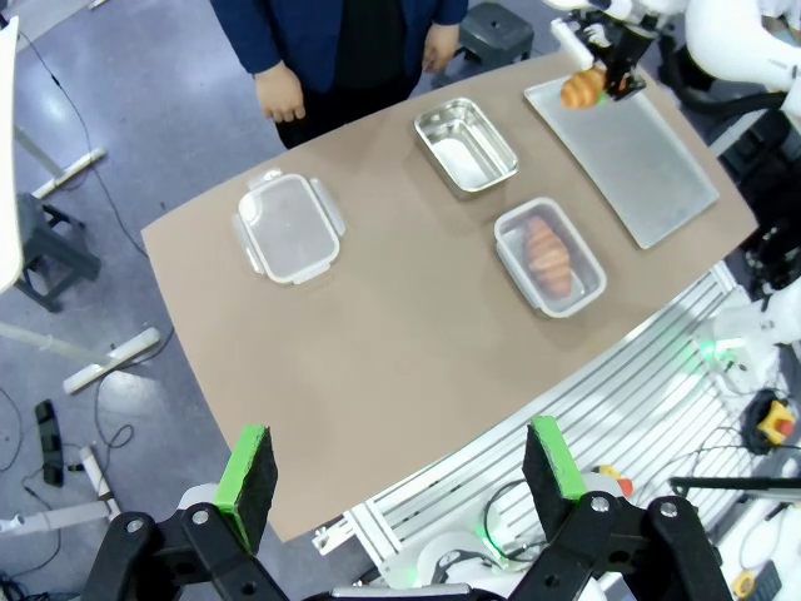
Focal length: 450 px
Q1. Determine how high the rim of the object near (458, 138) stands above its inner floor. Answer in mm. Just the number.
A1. 52

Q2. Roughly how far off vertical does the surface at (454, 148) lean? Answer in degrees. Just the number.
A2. 89

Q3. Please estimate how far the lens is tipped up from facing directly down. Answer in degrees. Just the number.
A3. 17

